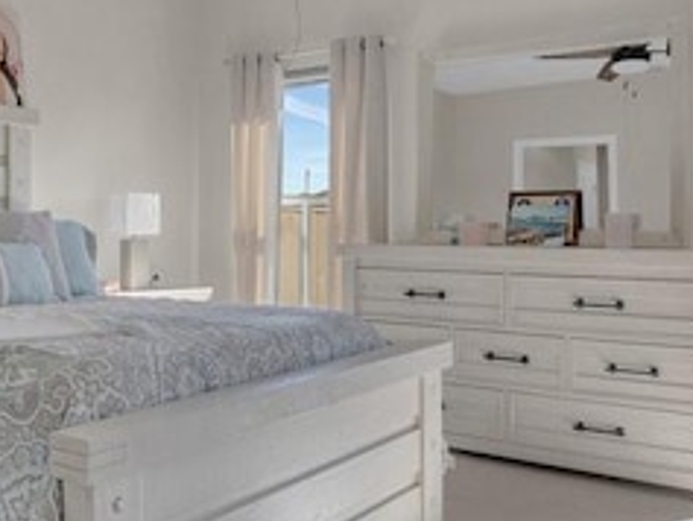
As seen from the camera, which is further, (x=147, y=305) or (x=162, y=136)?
(x=162, y=136)

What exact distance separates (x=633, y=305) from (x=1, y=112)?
2968 mm

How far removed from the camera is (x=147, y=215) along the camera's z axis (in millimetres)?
4709

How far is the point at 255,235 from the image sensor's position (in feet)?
17.6

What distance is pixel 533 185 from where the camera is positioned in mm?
4594

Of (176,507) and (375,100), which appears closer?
(176,507)

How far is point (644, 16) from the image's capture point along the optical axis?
436cm

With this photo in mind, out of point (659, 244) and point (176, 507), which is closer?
point (176, 507)

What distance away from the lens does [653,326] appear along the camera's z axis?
3.85m

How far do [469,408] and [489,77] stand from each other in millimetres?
1684

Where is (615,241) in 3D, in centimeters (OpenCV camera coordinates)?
(116, -8, 420)

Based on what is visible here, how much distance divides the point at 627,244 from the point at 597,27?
1047 mm

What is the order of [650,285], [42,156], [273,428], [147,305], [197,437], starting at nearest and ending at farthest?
[197,437] < [273,428] < [147,305] < [650,285] < [42,156]

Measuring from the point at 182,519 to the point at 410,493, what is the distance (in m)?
1.25

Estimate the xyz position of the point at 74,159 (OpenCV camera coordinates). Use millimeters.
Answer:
(-1492, -551, 4760)

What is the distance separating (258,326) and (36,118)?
235 cm

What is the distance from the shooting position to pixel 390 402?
2.90 metres

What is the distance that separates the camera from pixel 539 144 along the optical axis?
15.1 ft

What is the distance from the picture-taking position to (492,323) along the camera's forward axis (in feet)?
13.8

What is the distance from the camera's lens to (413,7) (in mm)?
4929

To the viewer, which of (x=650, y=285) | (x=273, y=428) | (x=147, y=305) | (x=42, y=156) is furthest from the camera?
(x=42, y=156)

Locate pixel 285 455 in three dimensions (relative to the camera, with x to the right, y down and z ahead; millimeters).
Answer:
(-170, 513, 2355)

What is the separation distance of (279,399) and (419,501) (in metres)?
1.08
